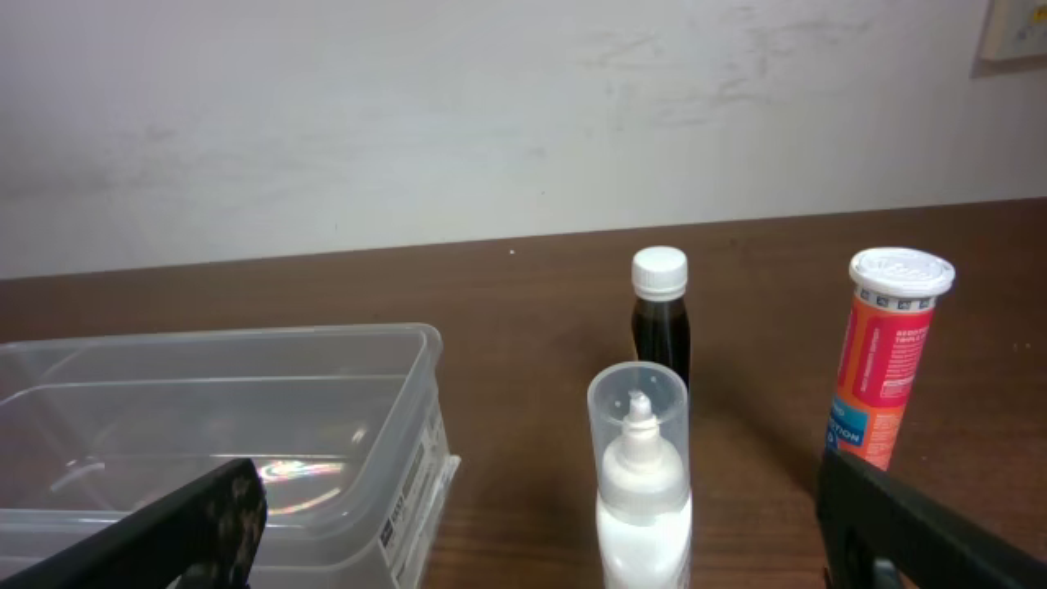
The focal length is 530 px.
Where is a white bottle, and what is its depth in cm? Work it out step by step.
Location: (638, 391)
Endpoints: (599, 477), (688, 473)
Span in the image = sqrt((688 - 599)**2 + (477 - 473)**2) = 89 px
Real span ~ 2.8 cm
Depth = focal length * real span / span in the image = 530 * 2.8 / 89 = 16.7 cm
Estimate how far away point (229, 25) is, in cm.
57.4
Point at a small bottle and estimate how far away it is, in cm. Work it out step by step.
Location: (660, 321)
Endpoints: (632, 319), (687, 319)
Span in the image = 687 - 632 = 55 px
Real span ~ 3.1 cm
Depth = focal length * real span / span in the image = 530 * 3.1 / 55 = 29.9 cm
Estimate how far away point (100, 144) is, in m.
0.660
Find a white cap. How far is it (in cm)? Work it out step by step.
Location: (660, 262)
Endpoints: (632, 274), (686, 274)
Span in the image = 686 - 632 = 54 px
Real span ~ 2.9 cm
Depth = focal length * real span / span in the image = 530 * 2.9 / 54 = 28.5 cm
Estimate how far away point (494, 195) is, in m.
0.636
